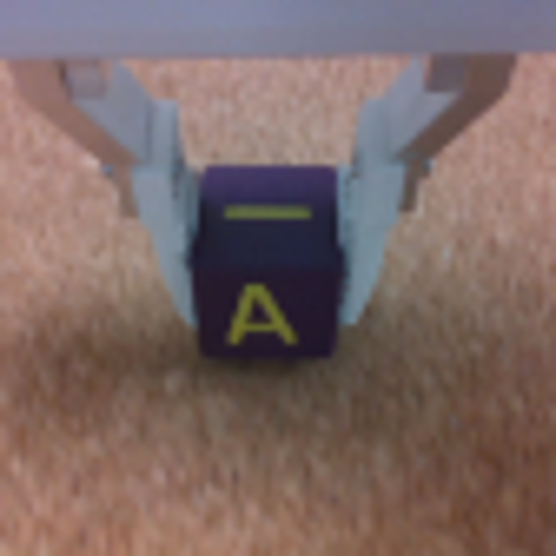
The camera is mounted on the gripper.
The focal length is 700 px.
The spot at pixel column 16, row 195 is at a depth of 0.230 meters.
The camera sees the spot at pixel column 393, row 182 at a depth of 0.147 meters.
Taking depth into account, the spot at pixel column 16, row 195 and the spot at pixel column 188, row 400 are 0.102 meters apart.
Relative to the camera, the spot at pixel column 234, row 453 sits at a depth of 0.165 meters.
The camera is separated from the spot at pixel column 287, row 360 by 0.182 meters.
